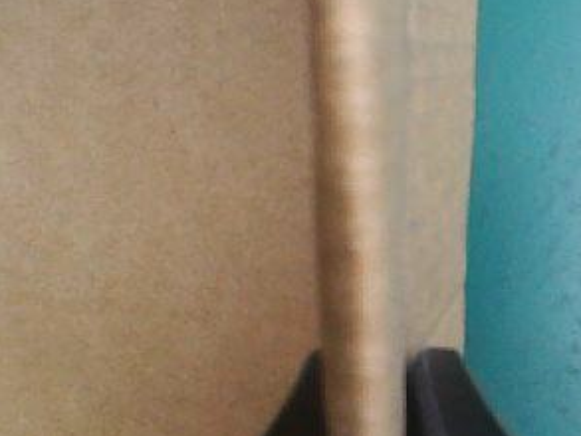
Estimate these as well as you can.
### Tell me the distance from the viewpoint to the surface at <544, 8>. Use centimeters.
I'd say 30.9 centimetres.

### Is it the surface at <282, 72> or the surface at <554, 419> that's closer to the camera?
The closer one is the surface at <282, 72>.

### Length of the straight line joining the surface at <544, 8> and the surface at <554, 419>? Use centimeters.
About 12.9 centimetres.

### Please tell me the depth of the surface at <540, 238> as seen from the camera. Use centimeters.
29.3 centimetres, roughly.

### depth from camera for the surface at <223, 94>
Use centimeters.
Estimated at 16.4 centimetres.

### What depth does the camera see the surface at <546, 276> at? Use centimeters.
It's roughly 29.0 centimetres from the lens.

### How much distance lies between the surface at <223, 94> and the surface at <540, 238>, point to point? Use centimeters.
15.8 centimetres

